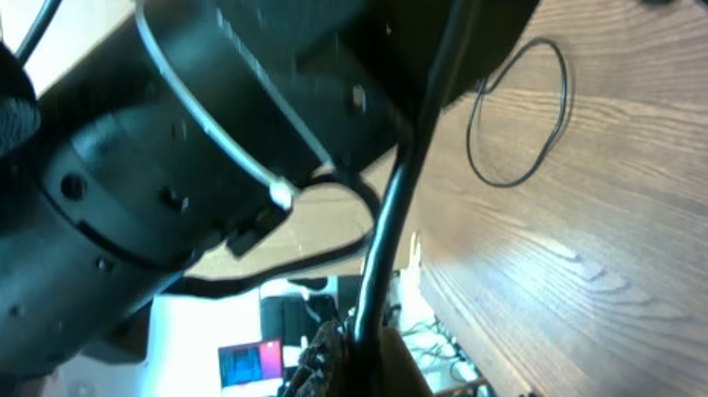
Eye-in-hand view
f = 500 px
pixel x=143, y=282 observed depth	4.6 inches
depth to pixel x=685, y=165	14.5 inches
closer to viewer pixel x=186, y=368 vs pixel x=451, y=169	pixel x=451, y=169
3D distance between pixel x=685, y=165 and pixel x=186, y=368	129.6 inches
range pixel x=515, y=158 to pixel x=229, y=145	21.8 inches
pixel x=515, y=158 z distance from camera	23.7 inches
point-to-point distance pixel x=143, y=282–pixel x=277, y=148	1.8 inches
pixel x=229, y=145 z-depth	3.8 inches
